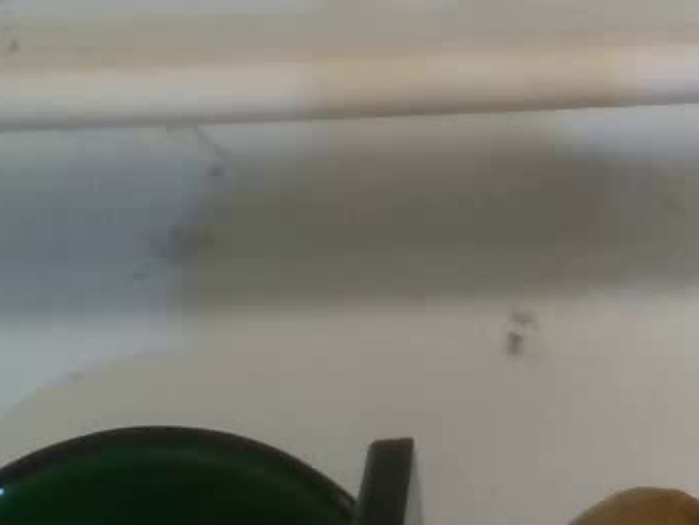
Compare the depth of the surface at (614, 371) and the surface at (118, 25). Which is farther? From the camera's viewpoint, the farther of the surface at (614, 371) and the surface at (118, 25) is the surface at (118, 25).
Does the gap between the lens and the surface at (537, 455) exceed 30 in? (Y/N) N
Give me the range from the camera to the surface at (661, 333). In this image, the depth of the surface at (661, 333) is roughly 15.1 in.
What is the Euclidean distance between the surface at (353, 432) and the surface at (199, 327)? The distance from the surface at (353, 432) to the surface at (199, 327) is 2.4 in.
